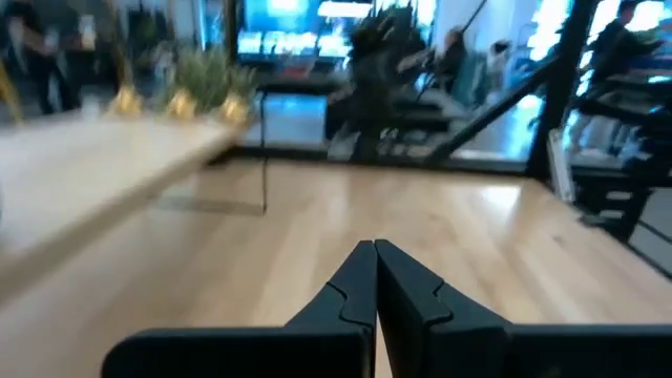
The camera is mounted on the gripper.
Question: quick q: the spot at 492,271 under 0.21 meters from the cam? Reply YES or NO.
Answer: NO

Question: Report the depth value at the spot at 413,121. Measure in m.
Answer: 1.007 meters

